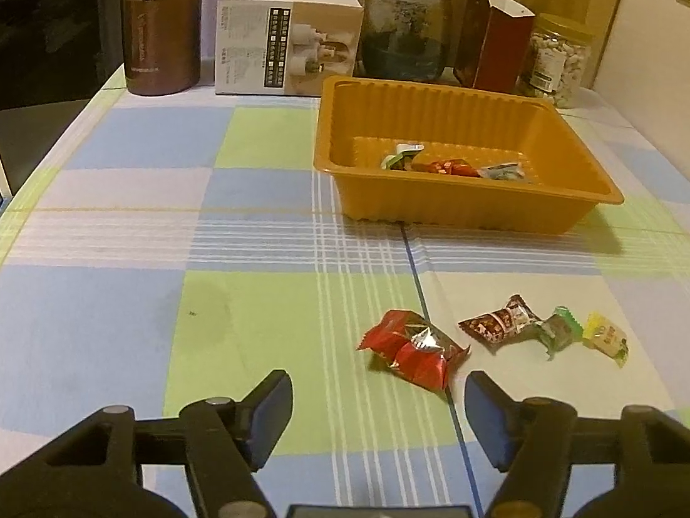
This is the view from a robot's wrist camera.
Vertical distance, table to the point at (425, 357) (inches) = 0.8
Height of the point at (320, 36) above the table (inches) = 3.2
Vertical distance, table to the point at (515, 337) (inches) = 0.0
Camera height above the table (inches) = 9.6
